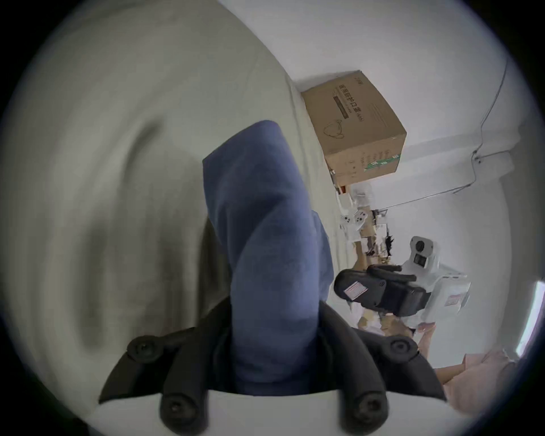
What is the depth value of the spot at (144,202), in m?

0.073

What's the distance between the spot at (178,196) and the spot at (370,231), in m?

1.823

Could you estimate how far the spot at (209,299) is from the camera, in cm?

9.7

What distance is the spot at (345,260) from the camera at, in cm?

58.3

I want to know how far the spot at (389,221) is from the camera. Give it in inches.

97.2

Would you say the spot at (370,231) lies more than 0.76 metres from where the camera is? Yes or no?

Yes

